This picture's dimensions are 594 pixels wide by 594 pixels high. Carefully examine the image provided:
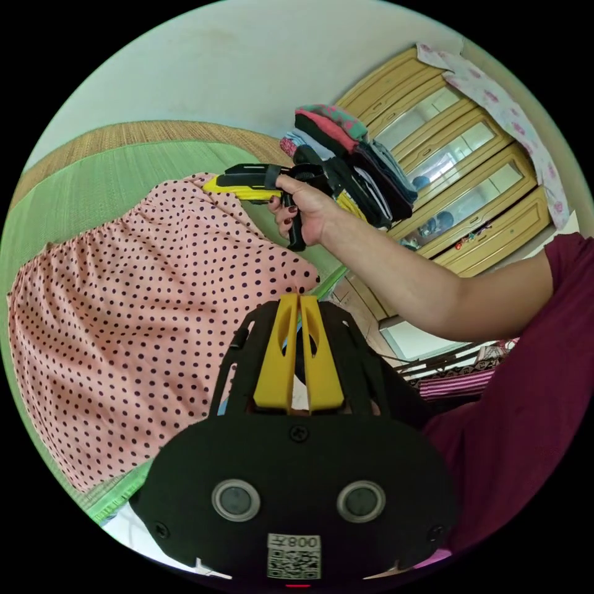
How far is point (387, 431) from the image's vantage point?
0.045 m

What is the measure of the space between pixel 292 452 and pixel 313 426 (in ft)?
0.036

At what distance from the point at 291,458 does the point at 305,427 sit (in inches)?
0.45

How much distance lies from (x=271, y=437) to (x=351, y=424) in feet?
0.088

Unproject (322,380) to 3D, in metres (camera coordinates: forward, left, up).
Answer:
(0.070, -0.010, -0.033)

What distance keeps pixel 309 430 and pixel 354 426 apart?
0.015 m

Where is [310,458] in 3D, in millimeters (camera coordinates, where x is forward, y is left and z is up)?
(40, -4, -47)

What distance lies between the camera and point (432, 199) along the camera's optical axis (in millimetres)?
906

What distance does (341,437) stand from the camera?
1.78 inches

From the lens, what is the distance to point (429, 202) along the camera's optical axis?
3.065ft

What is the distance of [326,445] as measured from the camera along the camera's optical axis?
0.142 ft

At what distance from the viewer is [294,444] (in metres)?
0.044

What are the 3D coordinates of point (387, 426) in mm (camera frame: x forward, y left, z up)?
(47, -31, -43)

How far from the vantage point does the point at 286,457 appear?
4.0cm

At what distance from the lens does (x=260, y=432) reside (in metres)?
0.047

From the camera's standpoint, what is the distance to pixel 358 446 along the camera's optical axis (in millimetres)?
42
